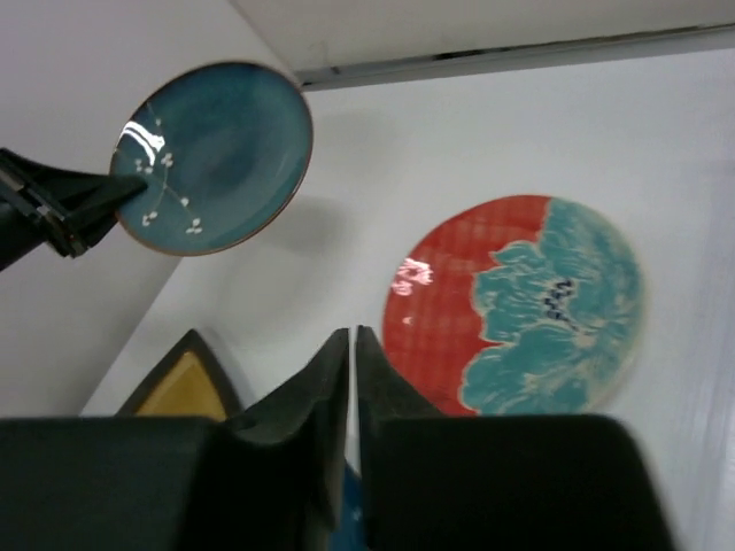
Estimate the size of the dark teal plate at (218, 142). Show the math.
Actual size ≈ 21.2 cm
Opposite edges: (133, 236), (289, 80)
Size in the image = √((289 - 133)² + (236 - 80)²) = 221 px
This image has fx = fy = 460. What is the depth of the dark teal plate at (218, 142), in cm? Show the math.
Distance from the camera = focal length × actual size / size in the image = 460 × 21.2 / 221 = 44.1 cm
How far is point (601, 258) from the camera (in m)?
0.342
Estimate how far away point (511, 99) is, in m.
0.509
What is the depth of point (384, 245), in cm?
50.4
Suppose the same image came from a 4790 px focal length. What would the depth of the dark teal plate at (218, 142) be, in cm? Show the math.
Distance from the camera = focal length × actual size / size in the image = 4790 × 21.2 / 221 = 459.5 cm
